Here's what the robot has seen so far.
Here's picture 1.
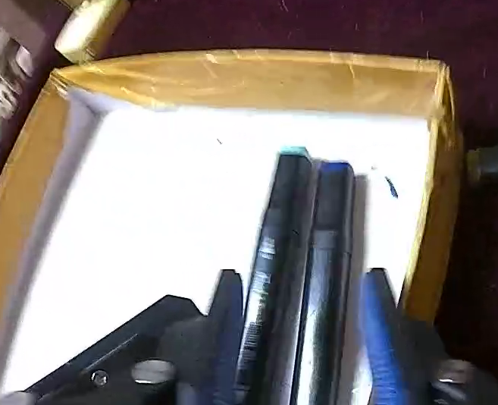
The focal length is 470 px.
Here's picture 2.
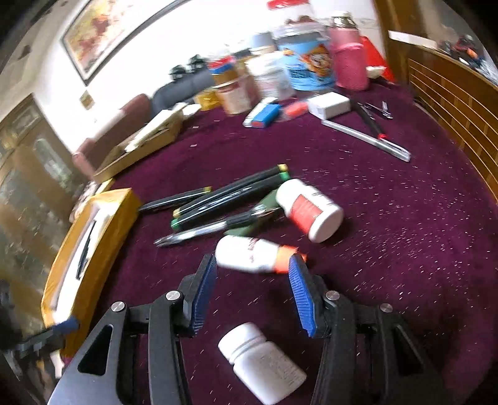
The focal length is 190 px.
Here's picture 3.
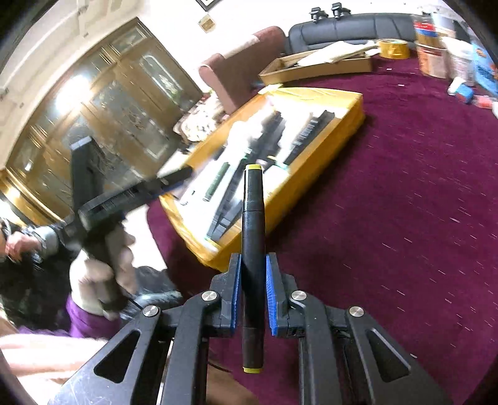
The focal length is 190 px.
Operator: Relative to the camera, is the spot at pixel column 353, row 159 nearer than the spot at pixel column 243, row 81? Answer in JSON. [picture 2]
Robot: {"result": true}
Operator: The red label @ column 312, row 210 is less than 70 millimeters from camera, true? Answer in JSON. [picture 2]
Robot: {"result": false}
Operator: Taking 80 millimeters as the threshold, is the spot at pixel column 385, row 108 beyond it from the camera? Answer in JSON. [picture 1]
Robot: {"result": true}
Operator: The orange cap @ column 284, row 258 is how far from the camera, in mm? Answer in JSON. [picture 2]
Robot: {"result_mm": 136}
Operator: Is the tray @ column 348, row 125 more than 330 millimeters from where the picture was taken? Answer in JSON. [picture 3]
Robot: {"result": false}
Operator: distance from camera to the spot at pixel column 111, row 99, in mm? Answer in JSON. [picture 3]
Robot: {"result_mm": 1898}
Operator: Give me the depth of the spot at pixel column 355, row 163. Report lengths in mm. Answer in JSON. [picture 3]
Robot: {"result_mm": 198}
